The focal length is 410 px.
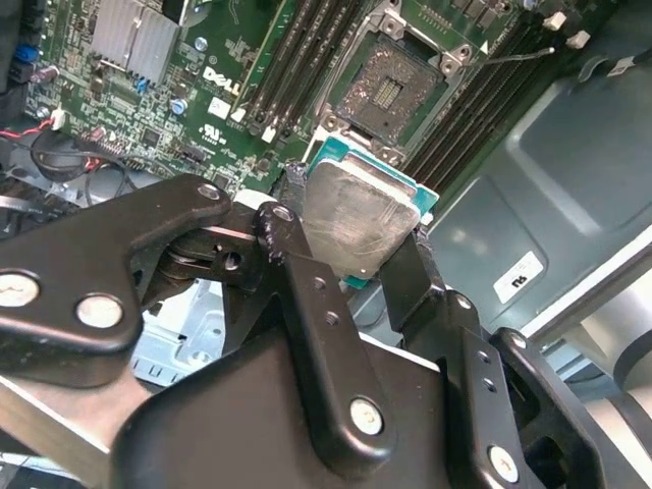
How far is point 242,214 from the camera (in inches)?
4.40

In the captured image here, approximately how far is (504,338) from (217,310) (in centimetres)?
21.3

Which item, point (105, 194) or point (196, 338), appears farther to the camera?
point (105, 194)

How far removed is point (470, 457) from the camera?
6.5 cm

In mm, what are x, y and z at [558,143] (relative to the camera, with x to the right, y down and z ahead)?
(144, -61, 246)

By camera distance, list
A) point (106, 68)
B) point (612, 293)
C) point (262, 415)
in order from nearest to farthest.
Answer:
point (262, 415) < point (612, 293) < point (106, 68)

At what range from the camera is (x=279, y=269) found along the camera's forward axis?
0.090 m

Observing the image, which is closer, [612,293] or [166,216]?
[166,216]

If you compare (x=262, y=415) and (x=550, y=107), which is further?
(x=550, y=107)

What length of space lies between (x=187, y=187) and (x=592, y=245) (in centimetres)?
18.6

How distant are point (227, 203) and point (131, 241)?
0.107 feet

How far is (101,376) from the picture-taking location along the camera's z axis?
0.191 feet

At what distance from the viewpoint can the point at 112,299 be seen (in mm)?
62

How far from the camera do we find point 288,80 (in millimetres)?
268

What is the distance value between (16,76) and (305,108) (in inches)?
7.47

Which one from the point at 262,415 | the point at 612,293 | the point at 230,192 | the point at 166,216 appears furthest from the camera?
the point at 230,192

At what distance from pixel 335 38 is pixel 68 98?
0.620ft

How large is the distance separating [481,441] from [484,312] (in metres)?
0.182

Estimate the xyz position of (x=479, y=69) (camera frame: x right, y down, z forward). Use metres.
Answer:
(0.102, -0.114, 0.265)

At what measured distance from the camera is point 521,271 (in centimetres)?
22.5

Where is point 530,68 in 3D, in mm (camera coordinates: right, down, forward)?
(136, -115, 264)

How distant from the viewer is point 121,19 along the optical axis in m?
0.243

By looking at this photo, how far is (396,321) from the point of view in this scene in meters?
0.131
